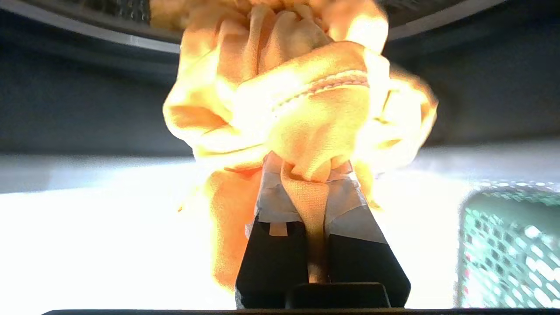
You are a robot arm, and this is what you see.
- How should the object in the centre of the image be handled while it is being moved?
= Grip securely and avoid snagging.
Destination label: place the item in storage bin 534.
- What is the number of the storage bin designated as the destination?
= The designated storage bin is number 534.
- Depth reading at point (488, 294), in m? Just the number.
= 0.560
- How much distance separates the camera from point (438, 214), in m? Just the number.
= 0.584
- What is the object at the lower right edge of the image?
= It is a green perforated container resembling a basket.
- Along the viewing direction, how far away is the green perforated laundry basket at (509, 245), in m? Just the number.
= 0.528
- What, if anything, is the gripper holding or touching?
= The gripper is holding a crumpled orange cloth.
